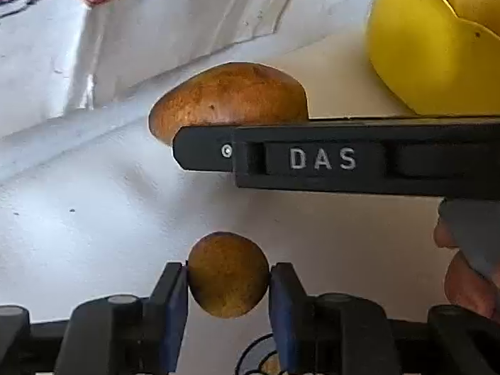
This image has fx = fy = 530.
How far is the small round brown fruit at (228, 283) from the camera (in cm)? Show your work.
Physical size: about 2.3 cm
Endpoints: (228, 232), (228, 317)
Size in pixels = 317 - 232 = 85 px
Depth = focal length * physical size / size in pixels = 530 * 2.3 / 85 = 14.3 cm
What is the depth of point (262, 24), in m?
0.319
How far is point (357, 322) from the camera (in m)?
0.092
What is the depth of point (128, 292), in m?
0.187
